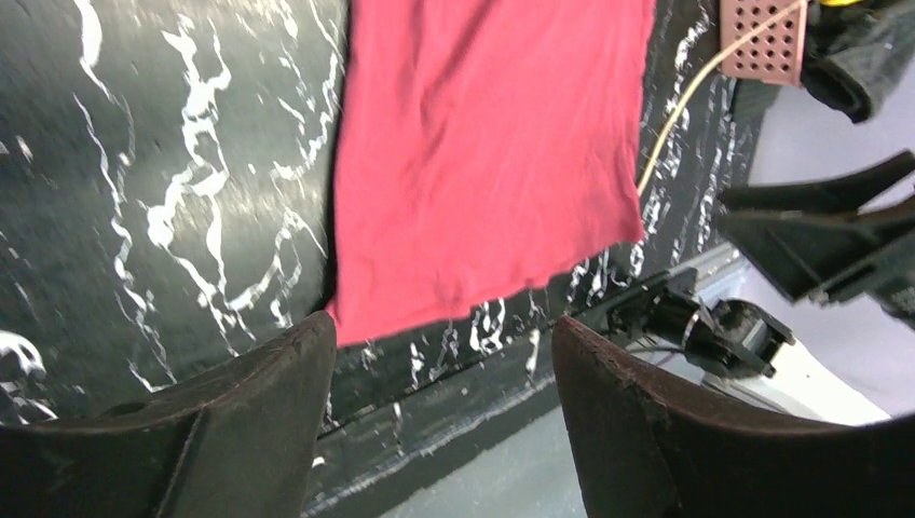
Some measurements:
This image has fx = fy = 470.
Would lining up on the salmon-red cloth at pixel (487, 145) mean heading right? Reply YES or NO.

YES

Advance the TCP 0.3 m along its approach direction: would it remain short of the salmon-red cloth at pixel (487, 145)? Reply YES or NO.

NO

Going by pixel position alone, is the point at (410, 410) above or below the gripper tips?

below

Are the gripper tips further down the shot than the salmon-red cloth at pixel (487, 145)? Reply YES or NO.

YES

